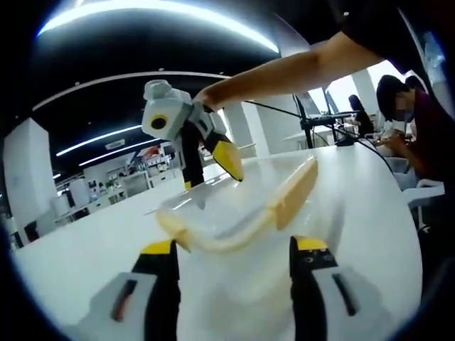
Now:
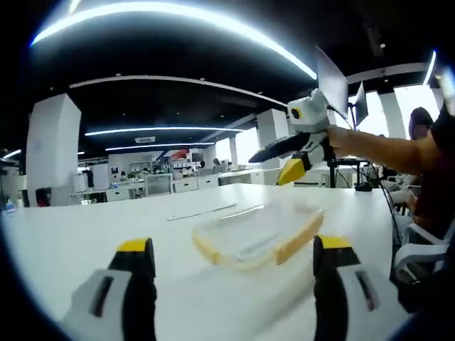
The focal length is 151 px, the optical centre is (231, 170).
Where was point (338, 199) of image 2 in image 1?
[321, 156]
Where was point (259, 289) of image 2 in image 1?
[259, 270]
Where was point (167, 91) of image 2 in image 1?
[128, 89]
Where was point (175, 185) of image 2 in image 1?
[153, 181]
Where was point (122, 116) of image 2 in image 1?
[88, 126]
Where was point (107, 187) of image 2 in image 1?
[88, 201]
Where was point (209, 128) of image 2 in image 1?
hidden
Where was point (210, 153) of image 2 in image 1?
hidden
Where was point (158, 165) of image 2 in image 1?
[133, 167]
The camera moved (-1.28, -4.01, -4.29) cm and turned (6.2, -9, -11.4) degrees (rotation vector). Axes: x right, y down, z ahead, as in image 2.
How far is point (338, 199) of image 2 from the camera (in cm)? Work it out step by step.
In image 1: (321, 156)
Lens distortion: too large to triangulate
Estimated depth ≈ 46.2 cm
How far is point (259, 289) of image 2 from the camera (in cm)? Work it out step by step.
In image 1: (259, 270)
Lens distortion: too large to triangulate
Estimated depth ≈ 15.3 cm
